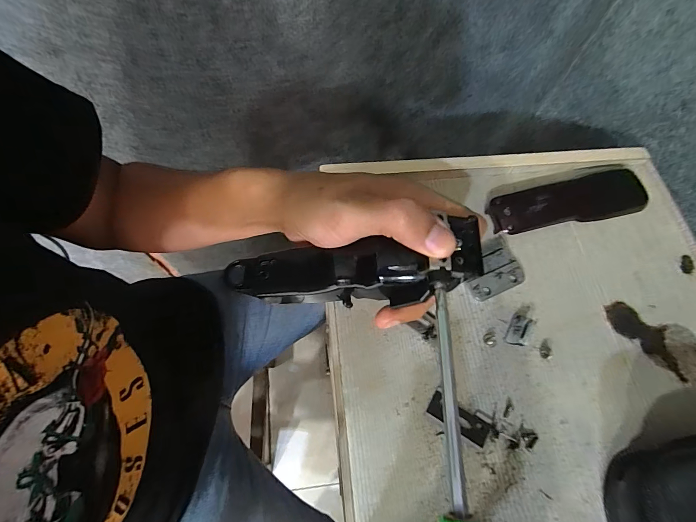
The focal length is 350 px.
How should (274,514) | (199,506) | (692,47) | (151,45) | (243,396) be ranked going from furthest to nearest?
(243,396) > (274,514) > (199,506) > (151,45) > (692,47)

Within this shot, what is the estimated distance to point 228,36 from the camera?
40.2 cm

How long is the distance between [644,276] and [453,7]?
356 millimetres

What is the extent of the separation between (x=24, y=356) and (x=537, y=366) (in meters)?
0.34

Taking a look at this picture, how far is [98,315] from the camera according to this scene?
0.30 metres

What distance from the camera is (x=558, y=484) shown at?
21.3 centimetres

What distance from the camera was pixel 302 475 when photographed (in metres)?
0.98

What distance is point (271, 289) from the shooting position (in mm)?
240

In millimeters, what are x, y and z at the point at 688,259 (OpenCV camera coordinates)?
(273, -1, 277)

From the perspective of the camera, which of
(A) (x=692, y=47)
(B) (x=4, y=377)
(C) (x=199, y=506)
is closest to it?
(B) (x=4, y=377)

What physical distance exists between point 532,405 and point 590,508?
0.06 m

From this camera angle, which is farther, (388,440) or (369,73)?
(369,73)

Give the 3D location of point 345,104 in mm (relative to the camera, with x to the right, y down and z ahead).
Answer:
(-4, -230, 510)

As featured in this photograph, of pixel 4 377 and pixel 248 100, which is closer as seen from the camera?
pixel 4 377

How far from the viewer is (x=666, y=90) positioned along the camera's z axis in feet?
1.07

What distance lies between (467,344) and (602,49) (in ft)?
1.27

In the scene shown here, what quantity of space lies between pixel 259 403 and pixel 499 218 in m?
0.87

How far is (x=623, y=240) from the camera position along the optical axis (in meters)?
0.28

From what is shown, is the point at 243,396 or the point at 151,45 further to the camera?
the point at 243,396

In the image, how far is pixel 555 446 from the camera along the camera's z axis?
0.22 metres

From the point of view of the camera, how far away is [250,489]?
49.7 centimetres

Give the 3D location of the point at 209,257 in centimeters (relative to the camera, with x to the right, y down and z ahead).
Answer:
(-35.3, -0.9, 88.1)

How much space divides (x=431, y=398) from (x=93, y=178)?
0.32 meters
